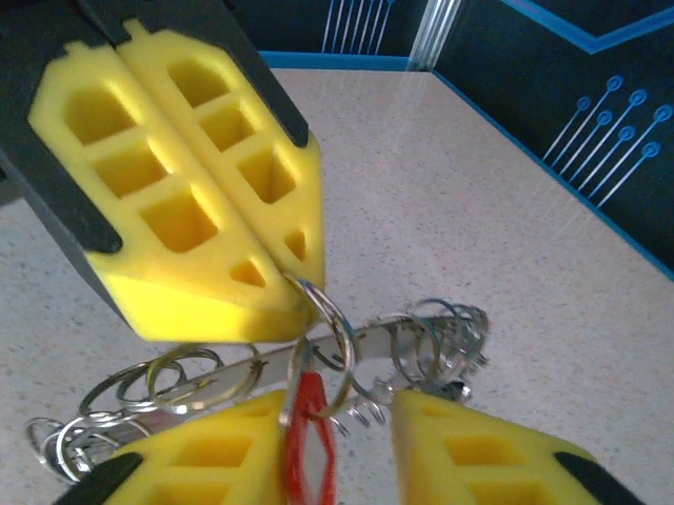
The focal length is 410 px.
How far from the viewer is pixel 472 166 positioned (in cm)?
54.6

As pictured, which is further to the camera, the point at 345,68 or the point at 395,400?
the point at 345,68

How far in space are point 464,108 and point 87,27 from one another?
0.68 meters

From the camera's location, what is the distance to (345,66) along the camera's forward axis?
0.72m

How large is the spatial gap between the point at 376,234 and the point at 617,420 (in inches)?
10.01

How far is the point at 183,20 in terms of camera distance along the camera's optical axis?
8.3 centimetres

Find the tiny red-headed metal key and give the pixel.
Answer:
(308,447)

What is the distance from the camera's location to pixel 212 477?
58 mm

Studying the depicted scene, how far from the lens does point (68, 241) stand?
0.07 meters

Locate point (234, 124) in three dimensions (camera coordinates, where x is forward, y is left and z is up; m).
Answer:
(0.086, 0.022, 0.028)

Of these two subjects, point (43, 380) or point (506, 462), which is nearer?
point (506, 462)

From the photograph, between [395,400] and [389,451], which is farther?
[389,451]

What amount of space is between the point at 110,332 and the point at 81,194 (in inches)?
9.70

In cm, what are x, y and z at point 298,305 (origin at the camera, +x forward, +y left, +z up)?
(7.8, 0.8, -0.9)

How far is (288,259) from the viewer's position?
80 mm

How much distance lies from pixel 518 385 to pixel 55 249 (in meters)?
0.37

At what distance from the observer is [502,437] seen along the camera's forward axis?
68 mm

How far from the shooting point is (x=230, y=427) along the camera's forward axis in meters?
0.07

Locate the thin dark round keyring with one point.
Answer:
(421, 342)
